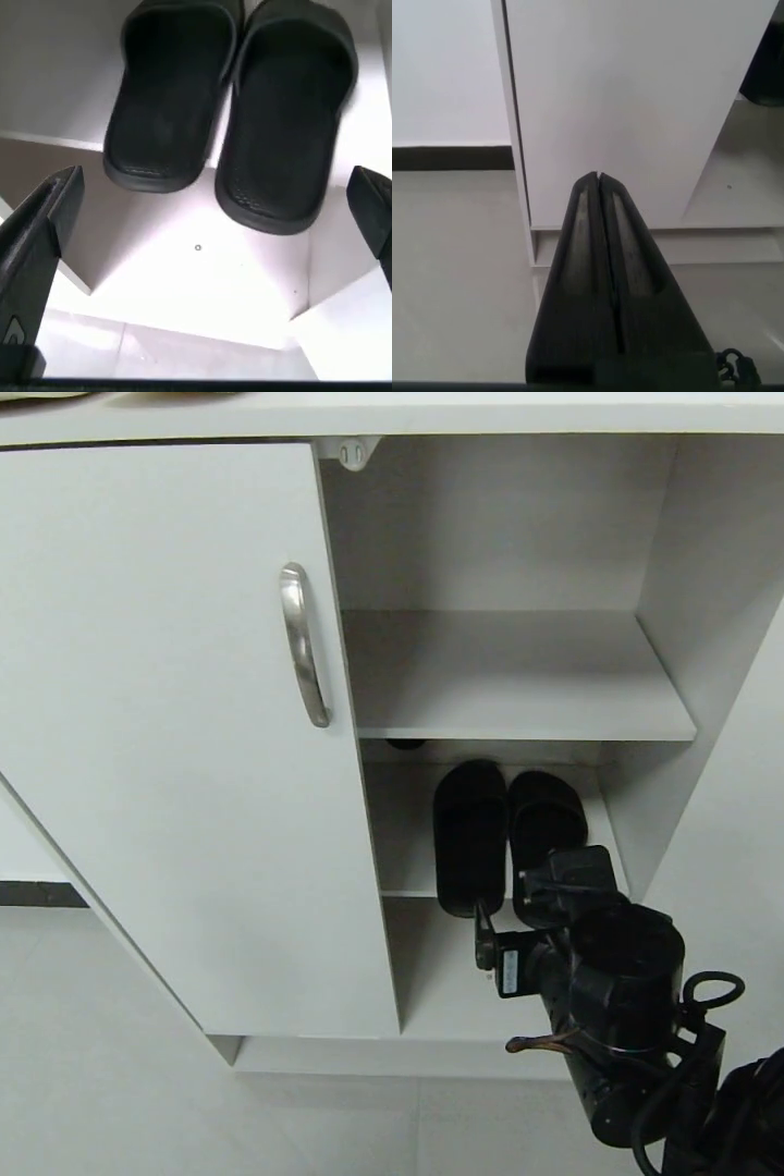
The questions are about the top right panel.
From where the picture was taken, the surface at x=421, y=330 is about 19.4 in away.
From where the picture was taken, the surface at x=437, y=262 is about 21.7 in away.
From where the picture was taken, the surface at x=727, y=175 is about 21.6 in away.
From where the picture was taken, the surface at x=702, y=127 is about 14.0 in away.
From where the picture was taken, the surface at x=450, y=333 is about 19.4 in away.
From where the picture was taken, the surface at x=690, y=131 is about 14.2 in away.
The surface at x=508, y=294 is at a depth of 21.0 in.
